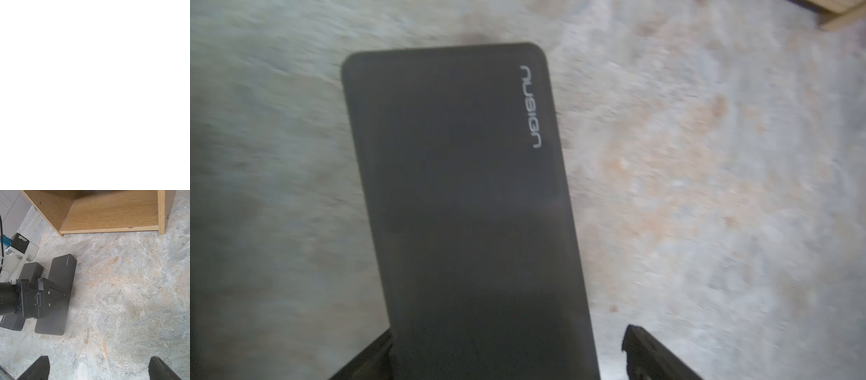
Let me know the depth of the black cases at [61, 271]. Round it. Tell me briefly.
Depth: 0.34 m.
How much lateral travel brings the tool tip in line with the black cases at [61, 271]? Round it. Answer in a sentence.
It's 0.11 m to the left.
